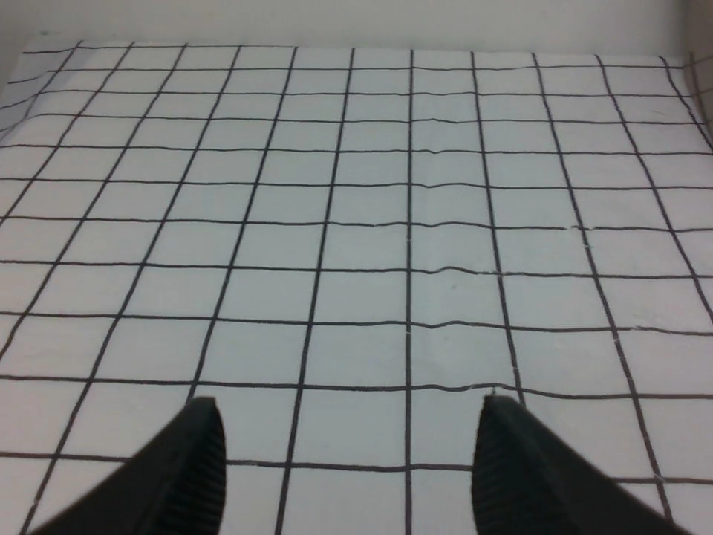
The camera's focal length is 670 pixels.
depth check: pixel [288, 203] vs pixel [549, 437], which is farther pixel [288, 203]
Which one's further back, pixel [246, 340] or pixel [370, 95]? pixel [370, 95]
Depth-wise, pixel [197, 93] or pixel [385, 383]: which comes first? pixel [385, 383]
